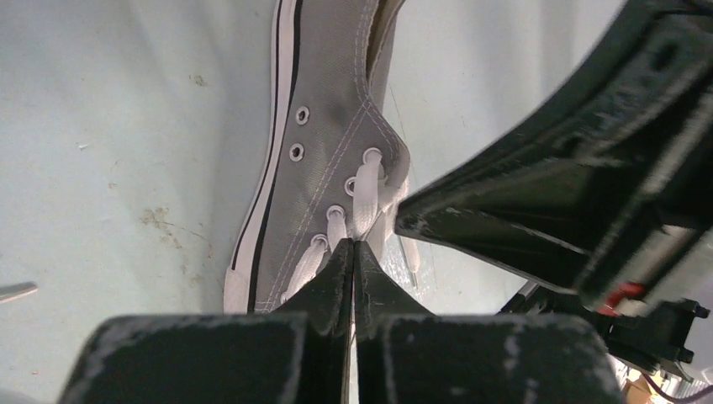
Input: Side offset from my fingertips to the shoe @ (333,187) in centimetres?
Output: Left: 0.9 cm.
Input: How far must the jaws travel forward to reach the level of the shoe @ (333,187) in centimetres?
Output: 3.1 cm.
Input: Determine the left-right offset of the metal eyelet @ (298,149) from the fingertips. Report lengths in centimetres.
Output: Left: 2.6 cm.
